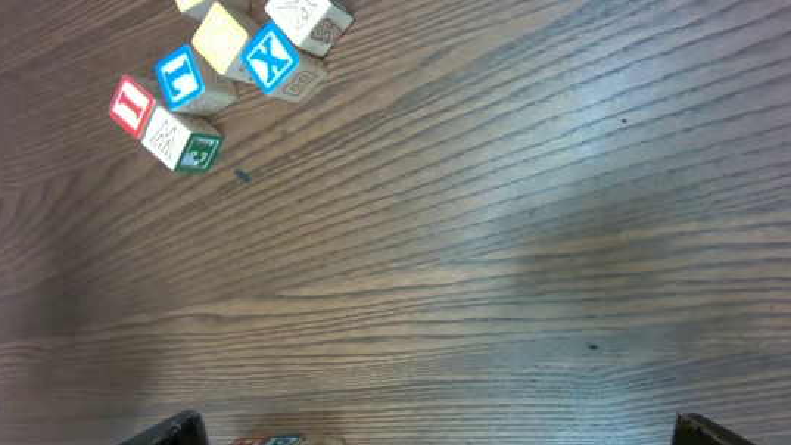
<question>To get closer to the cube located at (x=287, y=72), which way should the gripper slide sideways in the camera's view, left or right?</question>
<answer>Left</answer>
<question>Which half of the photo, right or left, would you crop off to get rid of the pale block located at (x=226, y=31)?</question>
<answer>Left</answer>
